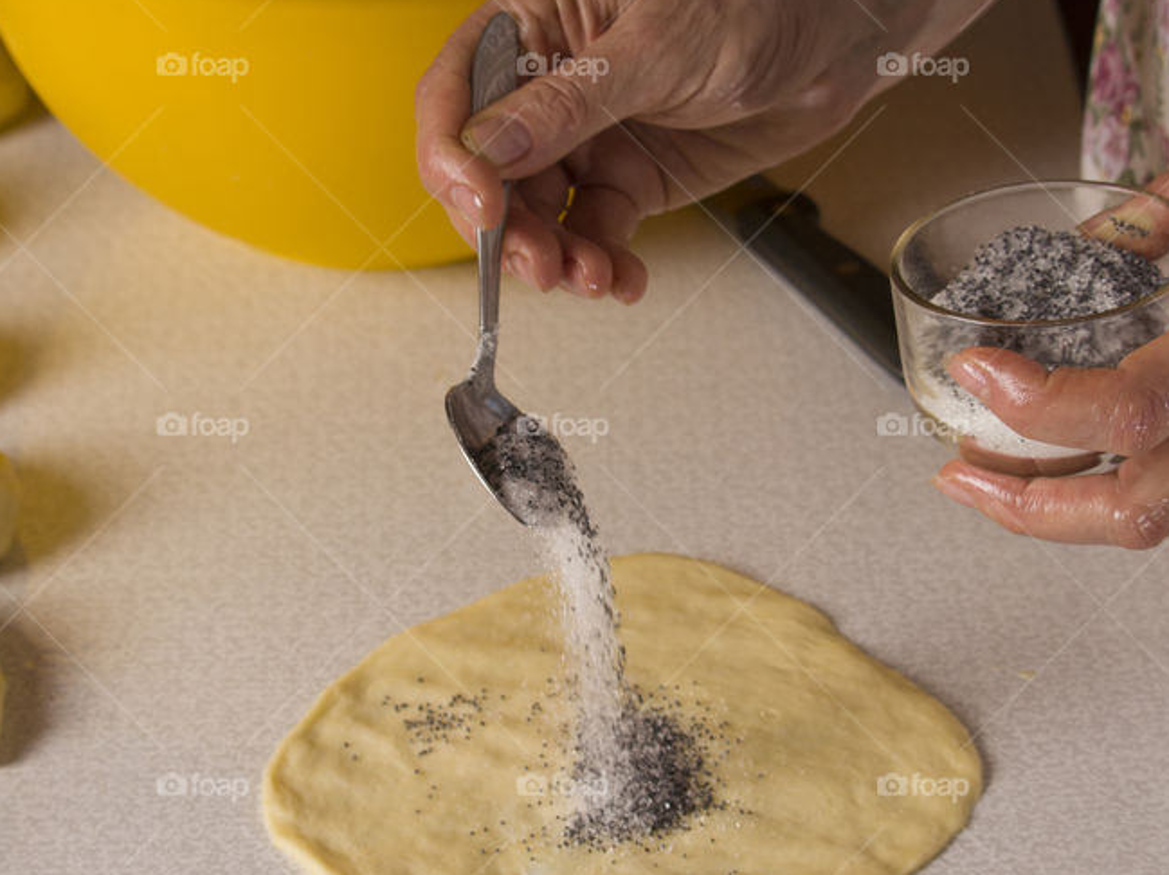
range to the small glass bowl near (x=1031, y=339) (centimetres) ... 60.4
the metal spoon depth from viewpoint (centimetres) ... 68.0
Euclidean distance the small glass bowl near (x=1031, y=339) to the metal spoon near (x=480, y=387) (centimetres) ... 15.7
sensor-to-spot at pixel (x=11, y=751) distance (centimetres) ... 68.2
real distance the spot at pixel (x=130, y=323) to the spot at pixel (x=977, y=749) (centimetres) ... 32.2
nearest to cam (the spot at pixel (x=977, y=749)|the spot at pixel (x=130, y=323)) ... spot at pixel (x=977, y=749)
